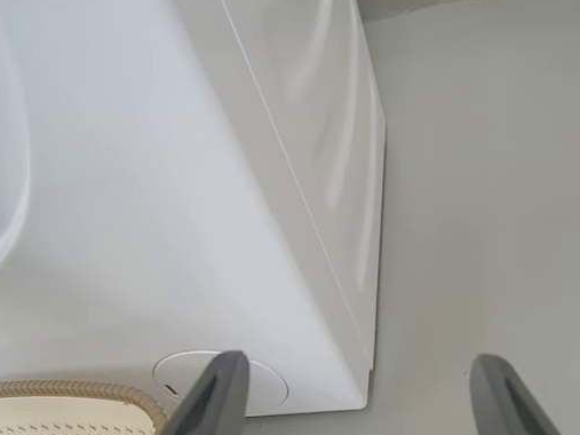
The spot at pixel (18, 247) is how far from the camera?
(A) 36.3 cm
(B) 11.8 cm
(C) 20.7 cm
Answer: A
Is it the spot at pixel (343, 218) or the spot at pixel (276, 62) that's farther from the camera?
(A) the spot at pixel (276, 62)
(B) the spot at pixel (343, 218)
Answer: B
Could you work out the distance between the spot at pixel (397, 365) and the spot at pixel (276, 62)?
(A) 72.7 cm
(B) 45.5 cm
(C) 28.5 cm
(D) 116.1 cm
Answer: C
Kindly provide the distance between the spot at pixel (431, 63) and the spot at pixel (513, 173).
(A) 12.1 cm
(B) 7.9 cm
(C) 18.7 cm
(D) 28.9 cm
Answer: D
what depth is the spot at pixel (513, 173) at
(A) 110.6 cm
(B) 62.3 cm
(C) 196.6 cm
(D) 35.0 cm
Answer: B
